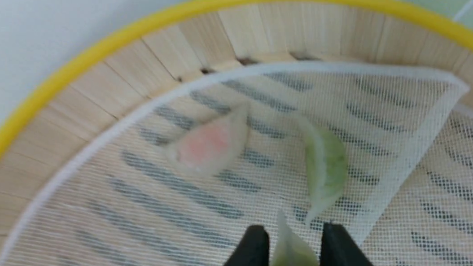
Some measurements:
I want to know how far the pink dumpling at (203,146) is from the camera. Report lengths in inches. 7.8 in
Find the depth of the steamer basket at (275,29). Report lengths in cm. 19.3 cm
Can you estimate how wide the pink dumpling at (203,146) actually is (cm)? 2.5 cm
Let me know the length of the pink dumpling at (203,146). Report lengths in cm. 3.9 cm
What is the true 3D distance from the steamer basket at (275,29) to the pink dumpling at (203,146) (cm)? 6.6 cm
